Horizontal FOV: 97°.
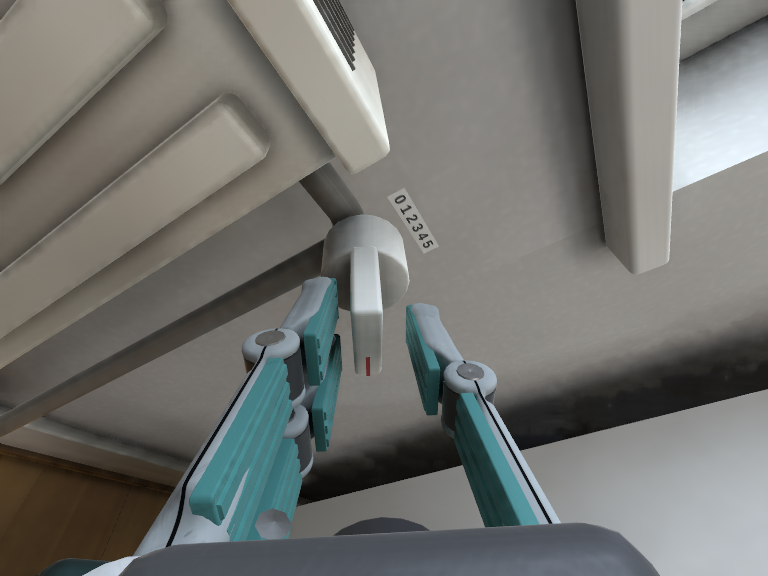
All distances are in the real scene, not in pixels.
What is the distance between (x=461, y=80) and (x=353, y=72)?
0.14 meters

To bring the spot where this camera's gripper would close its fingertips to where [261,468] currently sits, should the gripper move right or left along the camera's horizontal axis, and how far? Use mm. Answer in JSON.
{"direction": "left", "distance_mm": 21}

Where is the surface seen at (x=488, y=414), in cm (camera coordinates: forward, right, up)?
(8.2, 2.5, -3.1)

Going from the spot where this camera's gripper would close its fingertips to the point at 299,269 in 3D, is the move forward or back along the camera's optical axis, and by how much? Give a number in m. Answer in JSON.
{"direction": "forward", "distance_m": 0.060}

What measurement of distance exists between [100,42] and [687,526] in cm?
52.7

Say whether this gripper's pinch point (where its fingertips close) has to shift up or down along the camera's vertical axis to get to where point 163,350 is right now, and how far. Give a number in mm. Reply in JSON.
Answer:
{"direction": "down", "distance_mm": 21}

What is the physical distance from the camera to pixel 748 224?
30.2cm

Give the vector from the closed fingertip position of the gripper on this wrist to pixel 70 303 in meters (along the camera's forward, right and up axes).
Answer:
(0.025, -0.141, 0.015)

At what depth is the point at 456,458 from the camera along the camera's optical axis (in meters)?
0.68

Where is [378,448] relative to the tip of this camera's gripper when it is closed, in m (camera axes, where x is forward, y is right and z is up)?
(0.484, -0.006, -0.270)

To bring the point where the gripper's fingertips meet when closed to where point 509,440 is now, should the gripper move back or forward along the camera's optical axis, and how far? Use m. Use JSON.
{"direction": "back", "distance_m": 0.052}

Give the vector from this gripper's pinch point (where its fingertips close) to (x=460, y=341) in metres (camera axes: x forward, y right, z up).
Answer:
(0.268, 0.094, -0.041)

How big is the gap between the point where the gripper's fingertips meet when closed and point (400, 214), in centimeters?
6.8

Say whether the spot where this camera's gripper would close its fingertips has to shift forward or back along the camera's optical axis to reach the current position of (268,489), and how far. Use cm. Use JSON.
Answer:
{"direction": "back", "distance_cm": 5.2}

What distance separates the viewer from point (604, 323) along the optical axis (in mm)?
392

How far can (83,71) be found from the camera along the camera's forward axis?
3.35 inches

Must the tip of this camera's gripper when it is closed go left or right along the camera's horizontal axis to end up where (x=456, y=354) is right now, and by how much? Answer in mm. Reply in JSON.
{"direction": "right", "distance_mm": 27}

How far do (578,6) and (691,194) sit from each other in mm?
191

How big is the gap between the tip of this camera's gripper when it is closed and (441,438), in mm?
541

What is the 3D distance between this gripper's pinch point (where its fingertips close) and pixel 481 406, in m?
0.05
